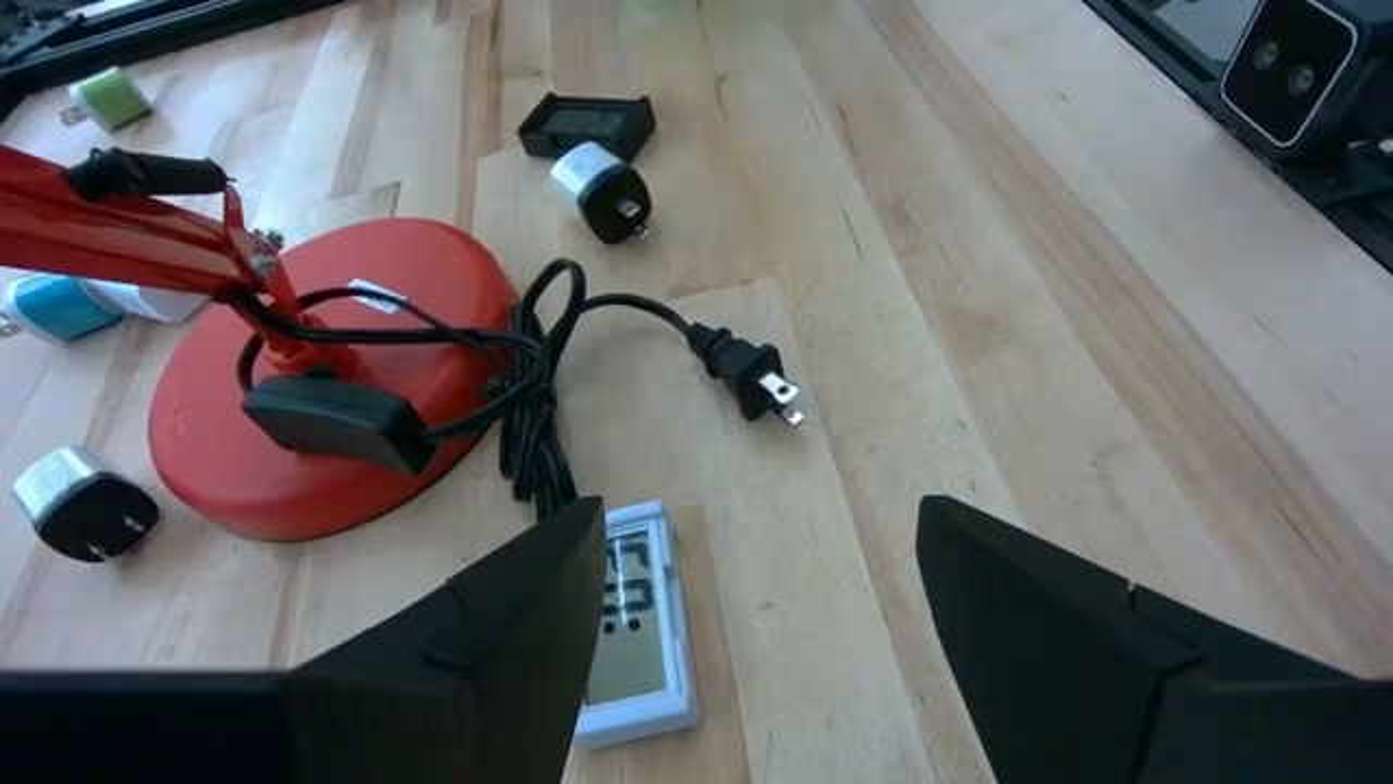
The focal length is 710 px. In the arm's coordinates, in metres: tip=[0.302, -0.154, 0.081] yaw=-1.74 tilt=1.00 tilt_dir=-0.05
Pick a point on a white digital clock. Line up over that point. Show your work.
White digital clock: pixel (640, 689)
Where the gripper would land: (808, 687)
Error right in the image ≈ -0.042 m
Error up in the image ≈ -0.002 m
Image right, in the arm's axes = (cos(yaw), sin(yaw)) = (cos(-1.74), sin(-1.74)) = (-0.168, -0.986)
Image up, in the arm's axes = (-sin(yaw), cos(yaw)) = (0.986, -0.168)
Move = error right * image right + error up * image up = -0.042 * (-0.168, -0.986) + (-0.002) * (0.986, -0.168) = (0.005, 0.042) m
New position = tip + move = (0.302, -0.154) + (0.005, 0.042) = (0.307, -0.112) m
Length of the move = sqrt(0.005^2 + 0.042^2) = 0.042 m
Lined up already (within 0.02 m)? 0.042 >= 0.02, so no
